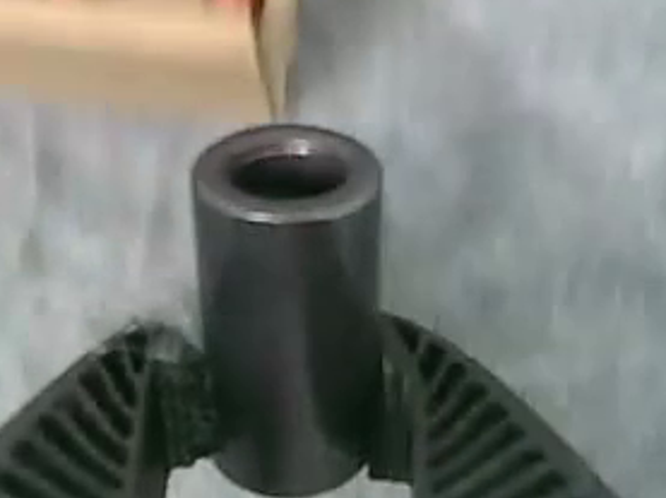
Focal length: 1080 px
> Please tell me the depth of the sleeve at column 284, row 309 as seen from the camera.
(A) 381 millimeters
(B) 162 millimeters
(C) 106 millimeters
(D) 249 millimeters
(C)
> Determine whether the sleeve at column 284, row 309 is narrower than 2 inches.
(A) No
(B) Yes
(B)
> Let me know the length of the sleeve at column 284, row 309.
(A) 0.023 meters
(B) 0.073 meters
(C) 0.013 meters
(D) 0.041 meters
(D)
